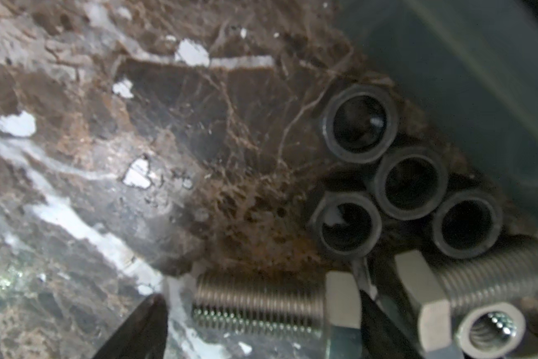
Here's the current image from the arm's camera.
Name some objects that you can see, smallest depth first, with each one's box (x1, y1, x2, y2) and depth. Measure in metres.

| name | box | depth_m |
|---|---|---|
| silver metal nut | [394, 250, 452, 352] | 0.074 |
| silver metal nut | [321, 85, 399, 164] | 0.081 |
| silver metal nut | [430, 188, 503, 259] | 0.088 |
| silver metal nut | [365, 141, 449, 221] | 0.089 |
| silver metal nut | [305, 183, 382, 261] | 0.089 |

